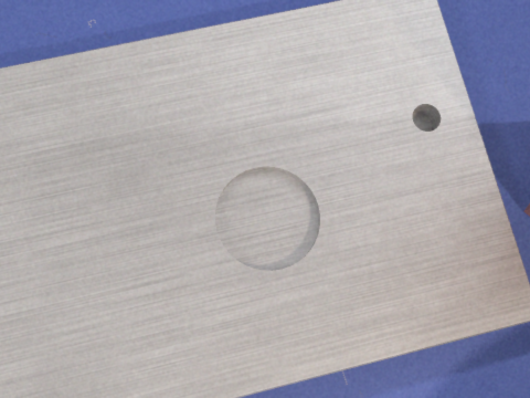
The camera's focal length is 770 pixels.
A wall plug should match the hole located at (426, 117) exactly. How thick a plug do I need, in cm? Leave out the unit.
1.1

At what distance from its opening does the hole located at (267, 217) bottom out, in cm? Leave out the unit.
0.4

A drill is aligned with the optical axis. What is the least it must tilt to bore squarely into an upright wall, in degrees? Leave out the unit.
76

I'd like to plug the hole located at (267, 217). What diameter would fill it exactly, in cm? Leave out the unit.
3.7

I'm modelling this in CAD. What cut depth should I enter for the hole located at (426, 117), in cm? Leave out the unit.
1.0

